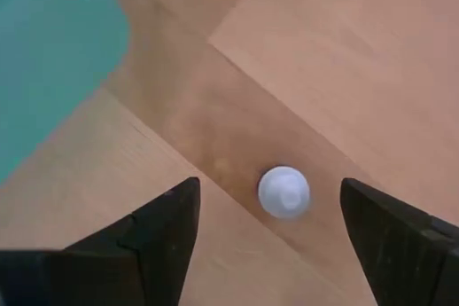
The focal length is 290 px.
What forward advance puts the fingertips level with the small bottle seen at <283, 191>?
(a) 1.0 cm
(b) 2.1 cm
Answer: (a)
